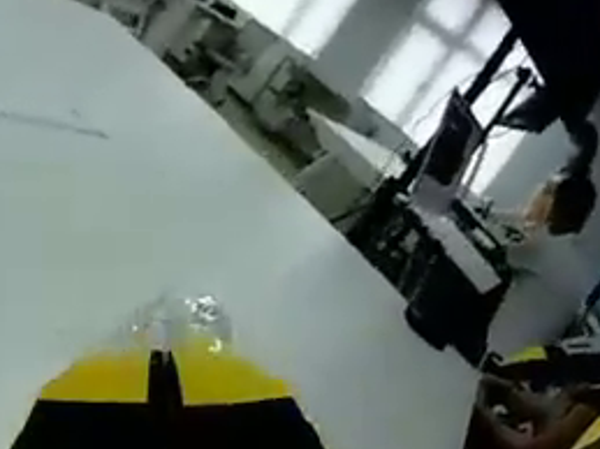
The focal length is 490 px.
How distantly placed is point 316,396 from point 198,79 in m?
4.476

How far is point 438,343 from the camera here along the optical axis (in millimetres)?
761

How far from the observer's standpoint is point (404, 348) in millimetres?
671

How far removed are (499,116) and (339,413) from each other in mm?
1658

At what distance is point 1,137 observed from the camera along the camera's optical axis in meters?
0.375

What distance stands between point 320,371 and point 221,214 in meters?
0.240

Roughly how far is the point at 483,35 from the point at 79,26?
463.7 centimetres

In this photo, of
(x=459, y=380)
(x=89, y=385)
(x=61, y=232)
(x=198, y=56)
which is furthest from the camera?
(x=198, y=56)

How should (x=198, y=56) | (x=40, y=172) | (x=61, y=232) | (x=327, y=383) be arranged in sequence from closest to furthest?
(x=61, y=232)
(x=40, y=172)
(x=327, y=383)
(x=198, y=56)

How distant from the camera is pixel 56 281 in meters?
0.308

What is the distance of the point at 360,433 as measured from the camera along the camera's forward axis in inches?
16.87

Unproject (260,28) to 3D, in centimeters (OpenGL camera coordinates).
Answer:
(-35.0, 195.6, -466.3)

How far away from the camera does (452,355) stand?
79.6cm

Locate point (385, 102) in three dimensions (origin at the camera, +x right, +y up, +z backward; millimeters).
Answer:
(905, 1186, -4869)

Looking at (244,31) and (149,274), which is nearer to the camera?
(149,274)

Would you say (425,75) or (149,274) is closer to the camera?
(149,274)

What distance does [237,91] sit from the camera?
515.0 centimetres

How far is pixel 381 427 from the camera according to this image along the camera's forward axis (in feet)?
1.514

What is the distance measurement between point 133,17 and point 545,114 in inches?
97.11

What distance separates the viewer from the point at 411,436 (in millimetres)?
485

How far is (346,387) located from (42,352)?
312 mm

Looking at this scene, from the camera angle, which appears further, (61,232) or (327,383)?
(327,383)

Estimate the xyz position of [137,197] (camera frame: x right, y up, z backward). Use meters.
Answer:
(-0.165, 0.025, -0.481)
